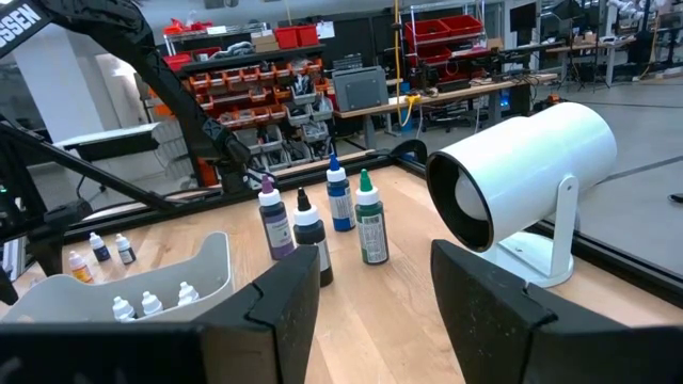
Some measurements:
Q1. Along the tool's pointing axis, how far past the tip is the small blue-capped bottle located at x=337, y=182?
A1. 39.0 centimeters

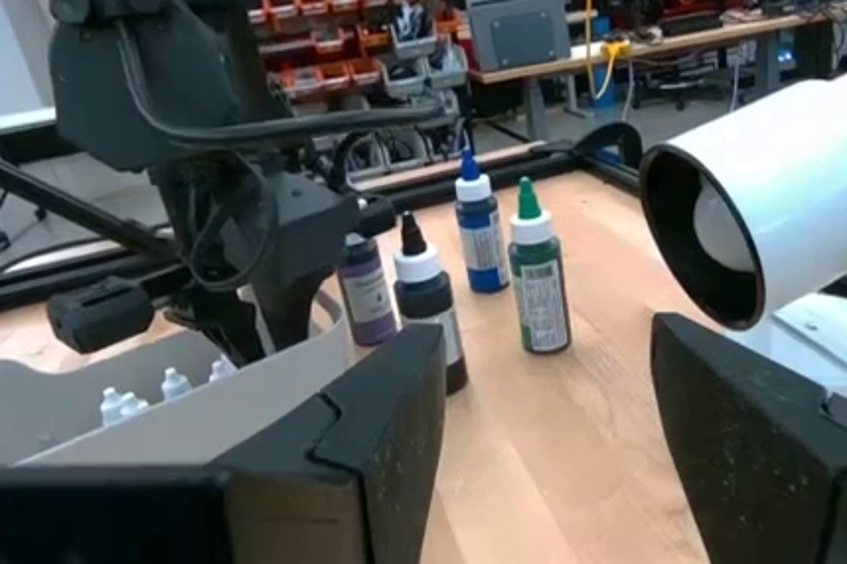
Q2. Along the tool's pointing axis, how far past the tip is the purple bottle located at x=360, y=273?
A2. 32.7 centimeters

